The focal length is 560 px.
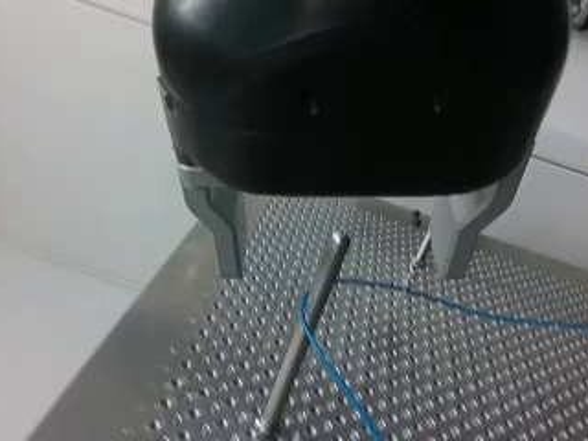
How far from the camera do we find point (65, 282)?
146.3 cm

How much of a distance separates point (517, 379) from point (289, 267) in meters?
0.242

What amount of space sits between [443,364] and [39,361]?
3.352 ft

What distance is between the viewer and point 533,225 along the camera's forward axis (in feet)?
4.059

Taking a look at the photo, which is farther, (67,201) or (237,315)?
(67,201)

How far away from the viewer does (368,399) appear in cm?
43.3

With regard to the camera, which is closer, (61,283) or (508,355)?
(508,355)

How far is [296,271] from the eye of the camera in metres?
0.568

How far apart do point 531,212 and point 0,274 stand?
1288mm

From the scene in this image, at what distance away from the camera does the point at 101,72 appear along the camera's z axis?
1.274 m

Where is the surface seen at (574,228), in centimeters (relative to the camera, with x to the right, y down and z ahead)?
(61.5, 1.8, 122.2)

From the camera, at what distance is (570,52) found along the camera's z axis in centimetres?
129.0

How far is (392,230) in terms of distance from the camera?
72.4cm

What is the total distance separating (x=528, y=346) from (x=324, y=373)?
0.253m

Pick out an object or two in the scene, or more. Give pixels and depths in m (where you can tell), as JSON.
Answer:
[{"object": "blue cable", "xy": [456, 307]}, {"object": "perforated table", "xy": [548, 394], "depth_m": 0.509}, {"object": "upright post", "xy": [302, 331], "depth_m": 0.335}]

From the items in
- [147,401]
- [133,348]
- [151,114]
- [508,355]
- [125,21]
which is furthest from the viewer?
[151,114]

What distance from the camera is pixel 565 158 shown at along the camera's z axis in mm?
1215

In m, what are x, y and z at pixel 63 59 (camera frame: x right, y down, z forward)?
(-0.518, -0.361, 1.279)
